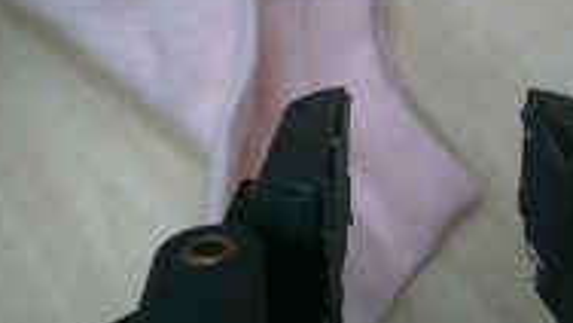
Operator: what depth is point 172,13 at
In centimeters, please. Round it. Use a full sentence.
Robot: Point 172,13 has a depth from the camera of 16 cm.
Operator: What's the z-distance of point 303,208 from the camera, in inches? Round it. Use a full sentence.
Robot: From where the picture was taken, point 303,208 is about 3 in away.
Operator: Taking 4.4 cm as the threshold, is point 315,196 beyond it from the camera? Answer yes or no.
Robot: yes
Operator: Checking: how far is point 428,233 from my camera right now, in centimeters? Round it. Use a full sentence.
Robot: From the lens, point 428,233 is about 15 cm away.
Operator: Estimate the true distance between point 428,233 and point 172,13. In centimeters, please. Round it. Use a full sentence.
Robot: The vector from point 428,233 to point 172,13 has a length of 8 cm.
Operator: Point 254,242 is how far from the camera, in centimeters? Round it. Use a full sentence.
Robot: In this image, the depth of point 254,242 is roughly 7 cm.
